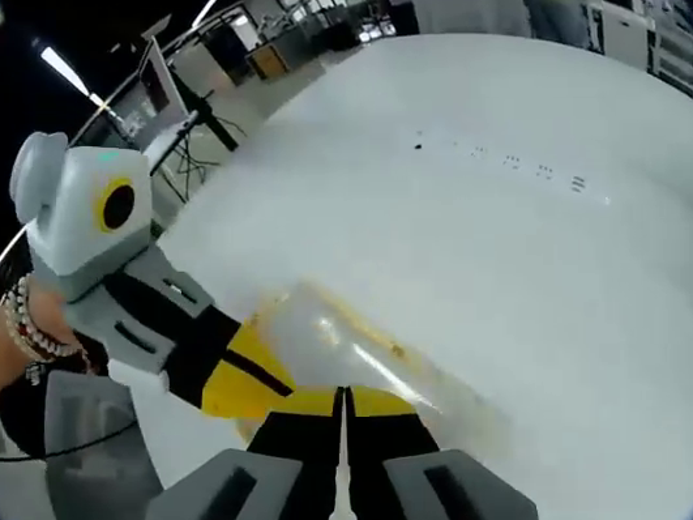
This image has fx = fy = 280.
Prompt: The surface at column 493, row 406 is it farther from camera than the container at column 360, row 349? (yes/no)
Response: No

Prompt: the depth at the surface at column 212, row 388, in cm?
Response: Its depth is about 11 cm.

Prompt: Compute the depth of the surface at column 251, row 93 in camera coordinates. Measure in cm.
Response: About 439 cm from the camera.

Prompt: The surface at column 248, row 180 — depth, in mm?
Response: Approximately 496 mm.

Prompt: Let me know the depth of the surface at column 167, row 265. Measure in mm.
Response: About 144 mm.

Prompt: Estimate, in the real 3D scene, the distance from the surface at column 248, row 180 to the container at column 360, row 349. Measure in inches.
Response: They're about 16 in apart.

